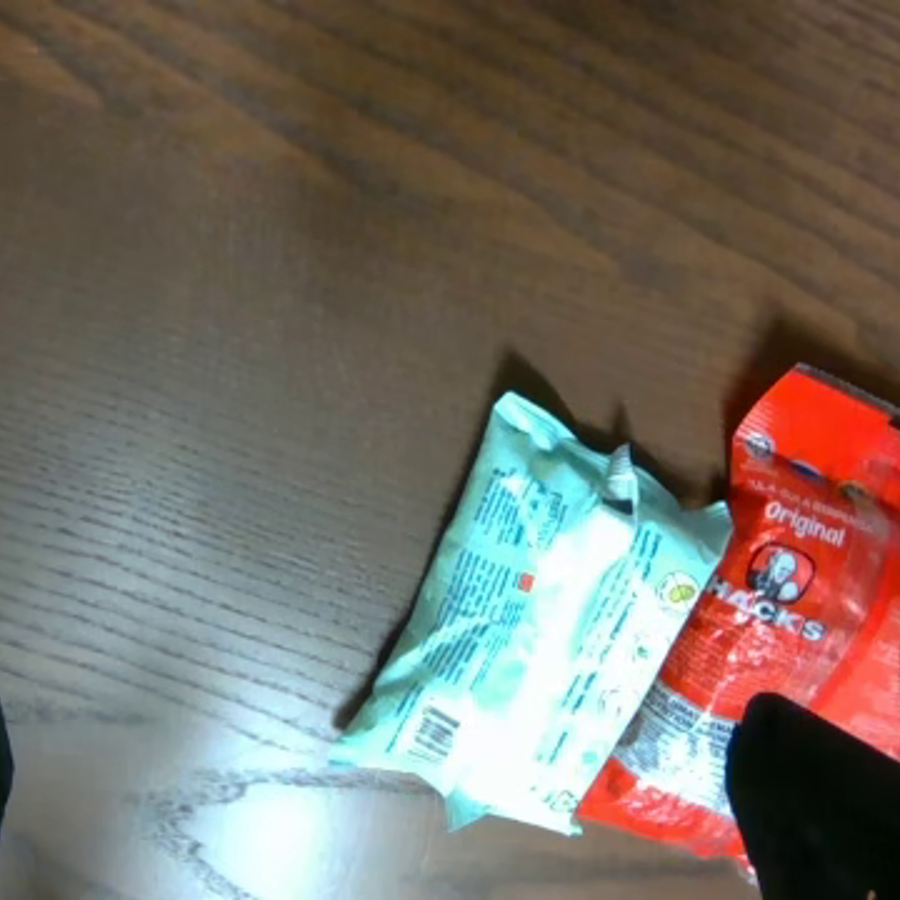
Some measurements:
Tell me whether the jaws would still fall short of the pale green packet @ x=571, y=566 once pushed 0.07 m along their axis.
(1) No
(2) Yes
2
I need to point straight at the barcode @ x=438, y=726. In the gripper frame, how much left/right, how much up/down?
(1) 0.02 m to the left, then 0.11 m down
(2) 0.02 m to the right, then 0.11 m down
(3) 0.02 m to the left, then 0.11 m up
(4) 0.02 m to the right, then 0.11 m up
2
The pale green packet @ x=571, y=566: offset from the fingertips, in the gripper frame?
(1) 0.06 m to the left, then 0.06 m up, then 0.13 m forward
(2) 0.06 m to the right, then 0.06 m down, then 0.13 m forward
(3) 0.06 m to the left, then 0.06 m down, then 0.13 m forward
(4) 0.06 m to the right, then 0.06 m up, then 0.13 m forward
2
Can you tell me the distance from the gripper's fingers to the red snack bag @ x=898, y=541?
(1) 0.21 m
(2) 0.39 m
1
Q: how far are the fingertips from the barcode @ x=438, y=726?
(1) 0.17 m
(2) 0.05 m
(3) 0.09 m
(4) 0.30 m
1
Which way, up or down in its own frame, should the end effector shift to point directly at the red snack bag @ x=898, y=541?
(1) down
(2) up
1
